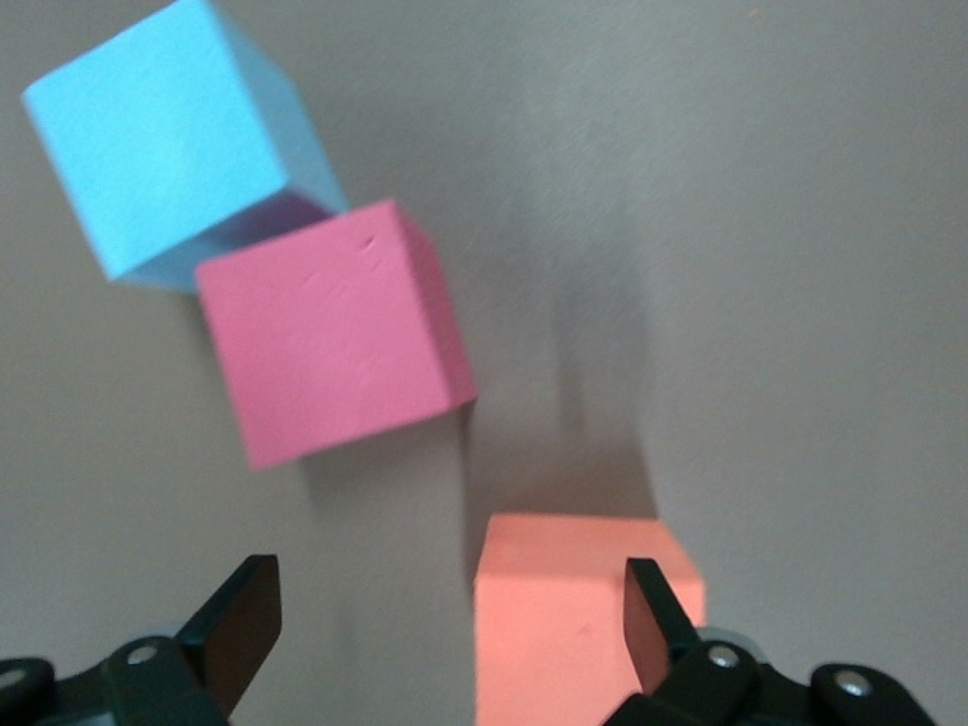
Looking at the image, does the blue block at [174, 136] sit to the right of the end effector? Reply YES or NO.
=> NO
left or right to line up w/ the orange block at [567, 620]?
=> right
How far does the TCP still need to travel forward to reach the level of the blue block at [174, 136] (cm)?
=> 0.9
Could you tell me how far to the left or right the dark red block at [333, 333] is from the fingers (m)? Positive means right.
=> -0.032
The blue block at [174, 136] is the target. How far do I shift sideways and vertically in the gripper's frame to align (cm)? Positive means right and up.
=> [-7.7, 12.7]
